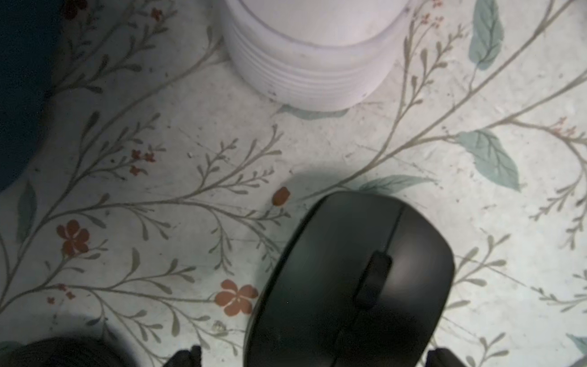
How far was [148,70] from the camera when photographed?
11.3 centimetres

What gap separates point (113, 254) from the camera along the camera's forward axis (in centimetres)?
13.2

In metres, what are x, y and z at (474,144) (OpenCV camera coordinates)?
(0.066, -0.013, 0.106)

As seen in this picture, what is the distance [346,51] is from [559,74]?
78 millimetres

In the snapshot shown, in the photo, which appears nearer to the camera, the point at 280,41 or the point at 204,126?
the point at 280,41

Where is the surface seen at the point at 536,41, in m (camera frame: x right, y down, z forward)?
(0.081, -0.044, 0.097)

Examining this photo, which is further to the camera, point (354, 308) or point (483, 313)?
point (483, 313)

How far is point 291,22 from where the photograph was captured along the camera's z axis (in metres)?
0.077

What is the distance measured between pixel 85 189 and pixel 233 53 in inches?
3.24

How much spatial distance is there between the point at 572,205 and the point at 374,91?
8.4 centimetres

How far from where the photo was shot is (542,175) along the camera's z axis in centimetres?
10.6

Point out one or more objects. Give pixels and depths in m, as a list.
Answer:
- black mouse (349,316): 0.092 m

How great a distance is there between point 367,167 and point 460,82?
4.2cm

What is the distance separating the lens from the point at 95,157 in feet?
0.405

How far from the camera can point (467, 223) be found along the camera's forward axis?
0.113 meters

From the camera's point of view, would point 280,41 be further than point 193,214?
No

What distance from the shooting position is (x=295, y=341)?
9.5 centimetres

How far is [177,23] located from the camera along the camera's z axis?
10.9 centimetres
